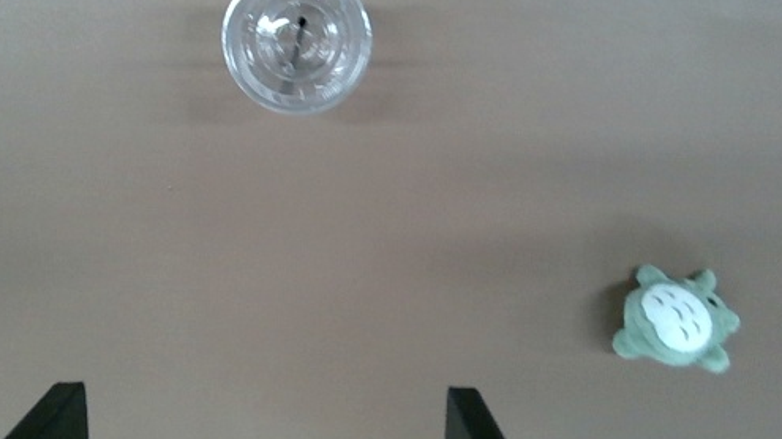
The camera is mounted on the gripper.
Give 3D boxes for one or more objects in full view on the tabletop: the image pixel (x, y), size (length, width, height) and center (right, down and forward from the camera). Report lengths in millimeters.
- green plush toy: [673, 322], [109, 81, 73], [269, 91, 616] mm

